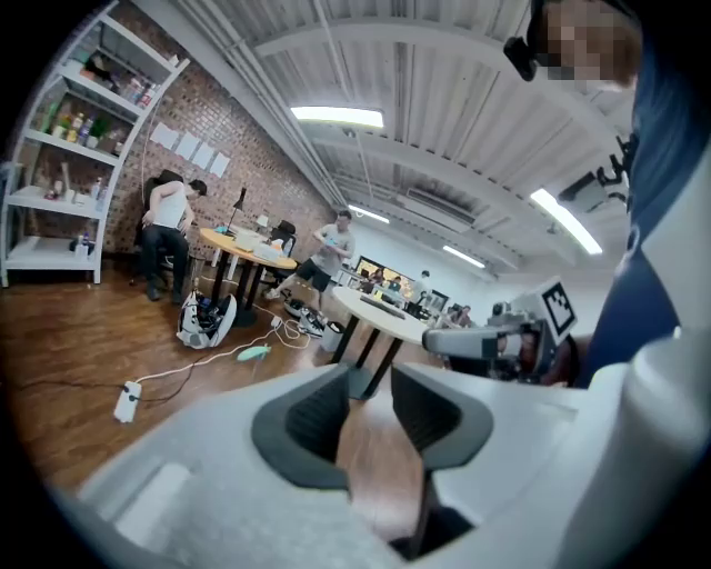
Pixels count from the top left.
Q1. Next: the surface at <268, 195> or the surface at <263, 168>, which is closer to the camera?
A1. I'd say the surface at <263, 168>.

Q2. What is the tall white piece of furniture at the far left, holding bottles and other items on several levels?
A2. Shelf

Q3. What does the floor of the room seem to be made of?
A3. Wood

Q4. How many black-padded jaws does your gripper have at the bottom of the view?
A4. Two jaws

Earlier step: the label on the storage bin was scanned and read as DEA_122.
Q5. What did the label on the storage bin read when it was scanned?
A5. DEA_122

